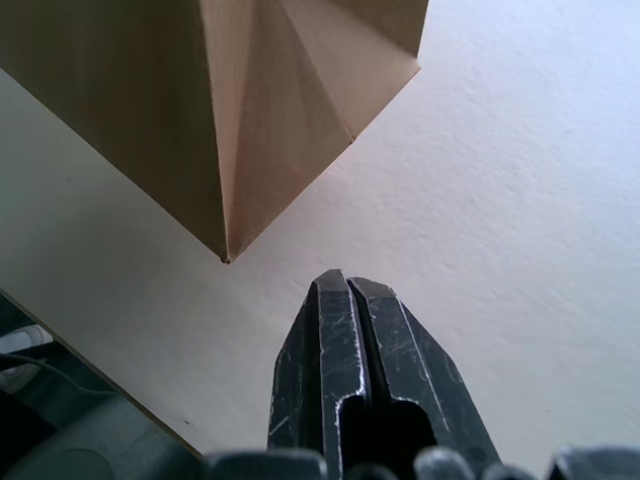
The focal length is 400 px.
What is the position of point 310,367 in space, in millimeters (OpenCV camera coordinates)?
(-2, 20, 63)

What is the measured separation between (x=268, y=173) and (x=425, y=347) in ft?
0.180

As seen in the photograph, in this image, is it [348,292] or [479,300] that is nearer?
[348,292]

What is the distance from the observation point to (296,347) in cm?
6.8

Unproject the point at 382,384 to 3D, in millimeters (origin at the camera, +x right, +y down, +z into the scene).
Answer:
(9, 22, 60)

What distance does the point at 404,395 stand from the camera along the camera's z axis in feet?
0.192

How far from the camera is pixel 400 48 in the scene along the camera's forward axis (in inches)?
5.04

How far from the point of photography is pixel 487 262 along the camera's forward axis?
148 mm

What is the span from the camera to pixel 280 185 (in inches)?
4.02

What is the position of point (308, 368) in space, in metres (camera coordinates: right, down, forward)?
(-0.002, 0.020, 0.063)

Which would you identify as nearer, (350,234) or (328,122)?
(328,122)

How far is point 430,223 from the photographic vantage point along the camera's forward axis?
15.4cm

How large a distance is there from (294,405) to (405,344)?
0.021m

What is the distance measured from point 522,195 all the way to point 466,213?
25mm

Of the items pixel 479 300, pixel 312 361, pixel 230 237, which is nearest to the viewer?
pixel 312 361

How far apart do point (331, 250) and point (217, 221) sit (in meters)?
0.061

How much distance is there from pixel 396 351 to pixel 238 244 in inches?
1.92

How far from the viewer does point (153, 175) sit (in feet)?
0.302

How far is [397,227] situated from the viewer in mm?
153

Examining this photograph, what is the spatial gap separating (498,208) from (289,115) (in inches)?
3.93

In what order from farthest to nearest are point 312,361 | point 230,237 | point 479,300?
point 479,300, point 230,237, point 312,361

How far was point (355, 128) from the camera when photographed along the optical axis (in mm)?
117

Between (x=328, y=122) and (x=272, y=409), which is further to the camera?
(x=328, y=122)
